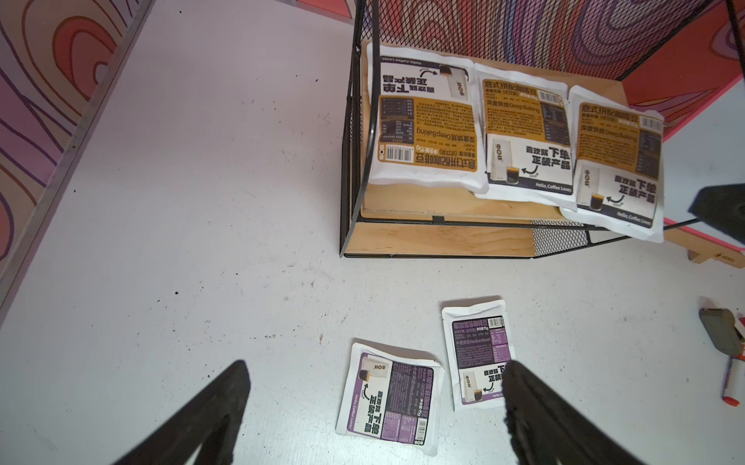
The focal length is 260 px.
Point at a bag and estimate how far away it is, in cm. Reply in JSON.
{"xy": [428, 134], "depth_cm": 20.2}
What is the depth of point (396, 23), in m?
0.467
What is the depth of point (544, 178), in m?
0.217
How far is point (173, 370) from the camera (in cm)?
28.7
